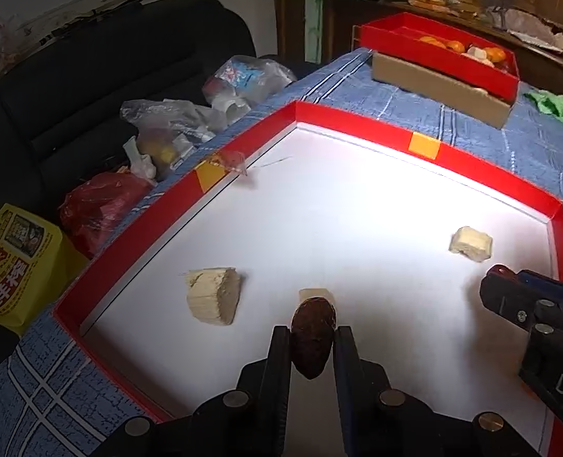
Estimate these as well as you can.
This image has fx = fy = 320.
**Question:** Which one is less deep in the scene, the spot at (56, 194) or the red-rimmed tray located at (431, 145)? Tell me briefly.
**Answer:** Closer: the red-rimmed tray located at (431, 145)

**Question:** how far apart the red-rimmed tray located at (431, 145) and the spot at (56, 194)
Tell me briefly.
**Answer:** Approximately 88.5 centimeters.

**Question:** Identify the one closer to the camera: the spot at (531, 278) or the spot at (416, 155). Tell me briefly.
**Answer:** The spot at (531, 278) is closer to the camera.

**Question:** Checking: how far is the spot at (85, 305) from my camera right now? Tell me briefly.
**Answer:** 14.6 centimeters.

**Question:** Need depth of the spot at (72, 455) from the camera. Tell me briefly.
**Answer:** About 10.1 centimeters.

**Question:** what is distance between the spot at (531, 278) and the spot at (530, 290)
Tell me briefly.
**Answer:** It comes to 3.2 centimeters.

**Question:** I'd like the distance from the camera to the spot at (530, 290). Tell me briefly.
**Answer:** I'd say 10.6 centimeters.

